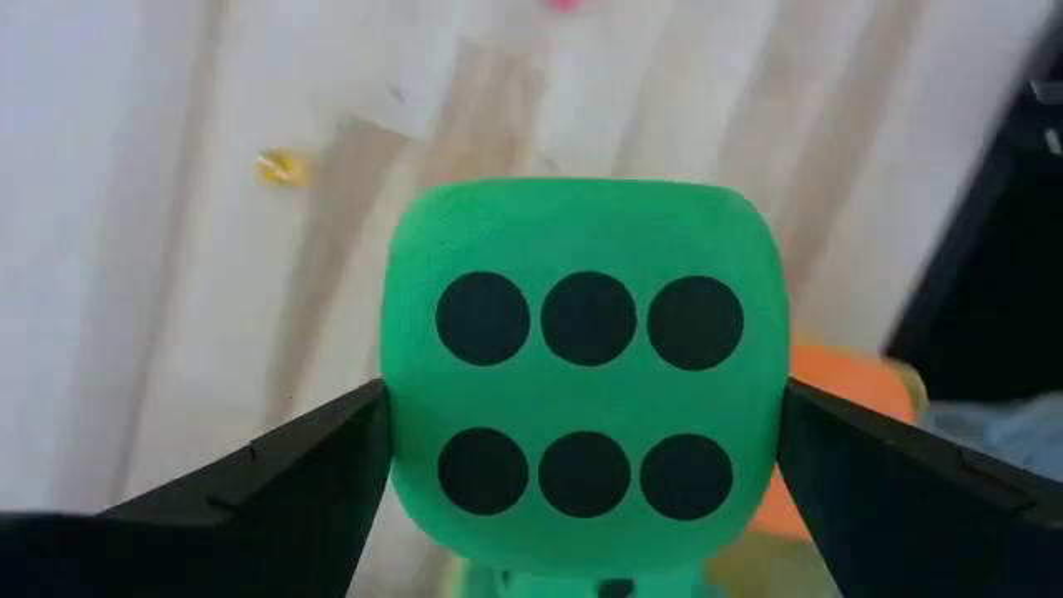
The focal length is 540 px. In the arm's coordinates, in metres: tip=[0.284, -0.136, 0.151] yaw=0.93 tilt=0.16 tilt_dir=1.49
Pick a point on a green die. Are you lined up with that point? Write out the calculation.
Green die: pixel (582, 382)
Spot straight below the gripper: (585, 397)
Error right in the picture ≈ -0.004 m
Error up in the picture ≈ 0.008 m
Picture right, in the arm's axes = (cos(yaw), sin(yaw)) = (cos(0.93), sin(0.93)) = (0.598, 0.802)
Picture up, in the arm's axes = (-sin(yaw), cos(yaw)) = (-0.802, 0.598)
Move = error right × picture right + error up × picture up = -0.004 × (0.598, 0.802) + 0.008 × (-0.802, 0.598) = (-0.009, 0.002) m
New position = tip + move = (0.284, -0.136) + (-0.009, 0.002) = (0.275, -0.134) m
Length of the move = √((-0.009)² + 0.002²) = 0.009 m
Lined up (within 0.02 m)? 0.009 < 0.02, so yes
